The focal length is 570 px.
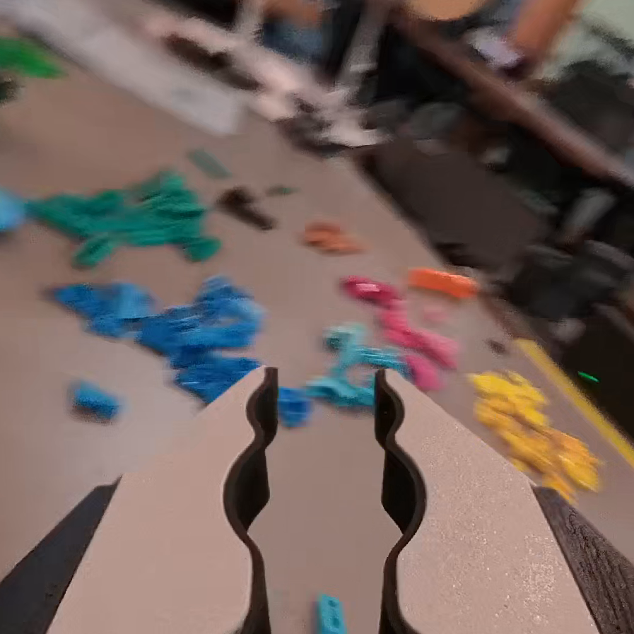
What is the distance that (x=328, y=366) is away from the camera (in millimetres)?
322

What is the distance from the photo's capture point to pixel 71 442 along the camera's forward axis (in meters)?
0.200

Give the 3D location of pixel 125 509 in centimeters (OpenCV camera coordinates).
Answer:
(-3.0, 3.2, 8.6)

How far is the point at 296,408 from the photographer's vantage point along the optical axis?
270mm

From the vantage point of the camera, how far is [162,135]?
1.526 feet

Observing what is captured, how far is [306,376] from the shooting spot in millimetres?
304

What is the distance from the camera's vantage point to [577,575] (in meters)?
0.072

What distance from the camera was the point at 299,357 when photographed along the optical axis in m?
0.314

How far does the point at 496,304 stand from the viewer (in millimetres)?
553

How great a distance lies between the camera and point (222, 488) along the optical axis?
0.296ft
